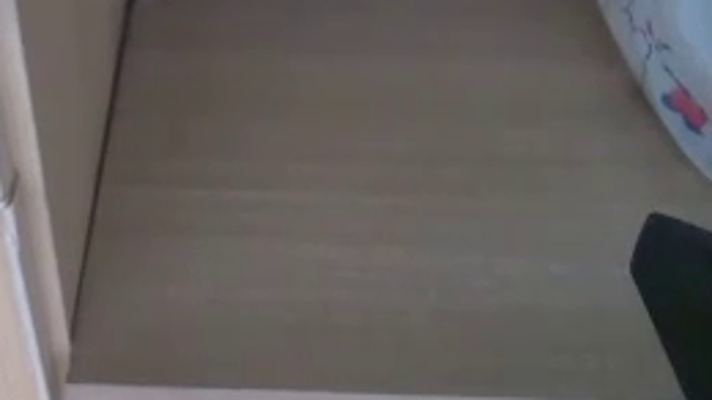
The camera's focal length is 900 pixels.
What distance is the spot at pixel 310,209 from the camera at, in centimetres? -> Maybe 50.4 centimetres.
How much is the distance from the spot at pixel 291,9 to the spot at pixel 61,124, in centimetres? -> They're about 29.4 centimetres apart.
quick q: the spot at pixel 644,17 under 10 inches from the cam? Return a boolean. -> false
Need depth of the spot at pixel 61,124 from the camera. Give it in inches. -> It's 14.8 inches away.
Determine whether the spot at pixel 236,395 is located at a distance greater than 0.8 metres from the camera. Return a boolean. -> false
